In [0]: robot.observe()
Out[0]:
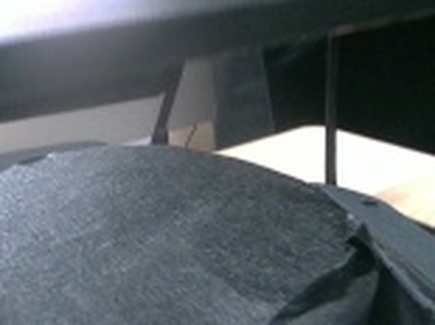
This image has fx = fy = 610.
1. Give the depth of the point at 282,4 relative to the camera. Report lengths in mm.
218 mm
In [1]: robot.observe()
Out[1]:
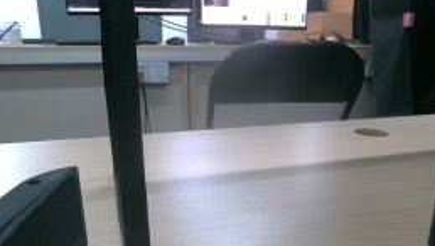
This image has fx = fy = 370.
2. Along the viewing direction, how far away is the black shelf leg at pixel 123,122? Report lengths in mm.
170 mm
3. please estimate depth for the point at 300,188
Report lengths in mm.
344 mm
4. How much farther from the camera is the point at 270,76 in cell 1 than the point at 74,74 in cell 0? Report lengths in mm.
814 mm
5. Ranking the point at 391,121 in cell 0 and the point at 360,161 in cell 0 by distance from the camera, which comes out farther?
the point at 391,121 in cell 0
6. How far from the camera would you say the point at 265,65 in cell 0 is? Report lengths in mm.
1651 mm
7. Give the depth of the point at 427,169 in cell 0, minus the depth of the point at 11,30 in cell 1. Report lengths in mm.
-819 mm
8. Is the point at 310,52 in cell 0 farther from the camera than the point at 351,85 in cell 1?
yes
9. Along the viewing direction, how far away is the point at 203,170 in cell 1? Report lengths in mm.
390 mm
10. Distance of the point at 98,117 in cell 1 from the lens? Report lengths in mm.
1494 mm
